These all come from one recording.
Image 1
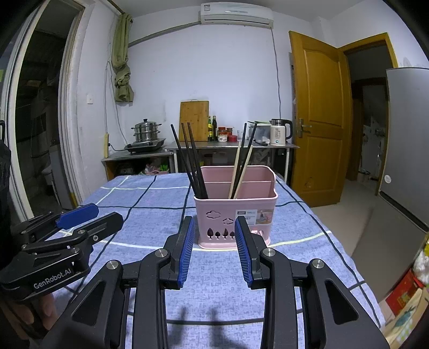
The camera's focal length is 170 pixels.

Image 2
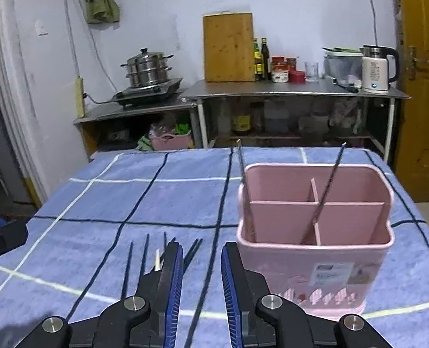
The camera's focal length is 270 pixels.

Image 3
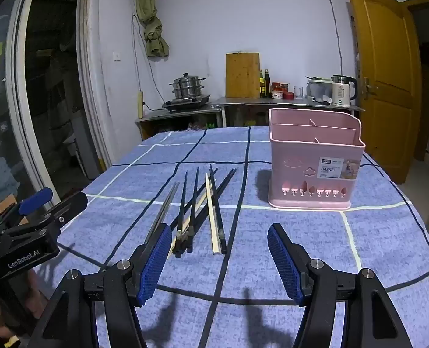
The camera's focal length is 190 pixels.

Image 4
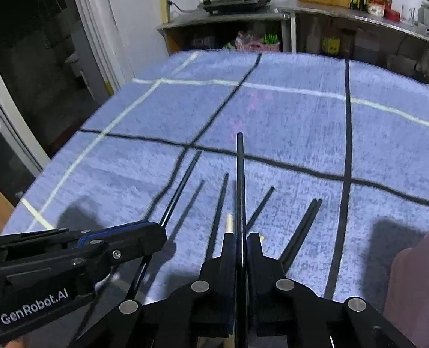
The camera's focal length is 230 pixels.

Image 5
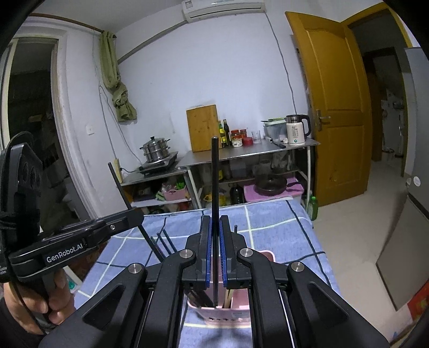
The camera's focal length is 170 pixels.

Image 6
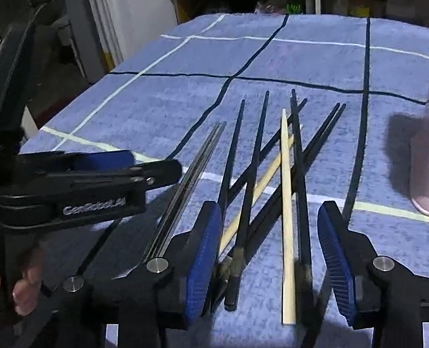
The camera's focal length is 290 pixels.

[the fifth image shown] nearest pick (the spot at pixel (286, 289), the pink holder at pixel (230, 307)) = spot at pixel (286, 289)
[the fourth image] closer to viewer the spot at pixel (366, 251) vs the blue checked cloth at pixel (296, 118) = spot at pixel (366, 251)
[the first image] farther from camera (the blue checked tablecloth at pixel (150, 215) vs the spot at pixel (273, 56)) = spot at pixel (273, 56)
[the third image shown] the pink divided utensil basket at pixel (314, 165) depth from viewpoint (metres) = 0.24
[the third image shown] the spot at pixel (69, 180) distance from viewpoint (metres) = 2.15
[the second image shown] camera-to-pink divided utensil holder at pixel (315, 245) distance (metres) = 0.23
